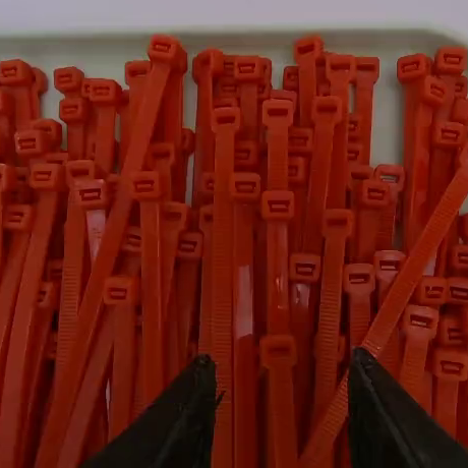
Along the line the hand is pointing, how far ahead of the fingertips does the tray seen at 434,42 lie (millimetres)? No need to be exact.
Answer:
roughly 76 millimeters
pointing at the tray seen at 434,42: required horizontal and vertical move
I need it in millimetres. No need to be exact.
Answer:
51 millimeters right; 70 millimeters up
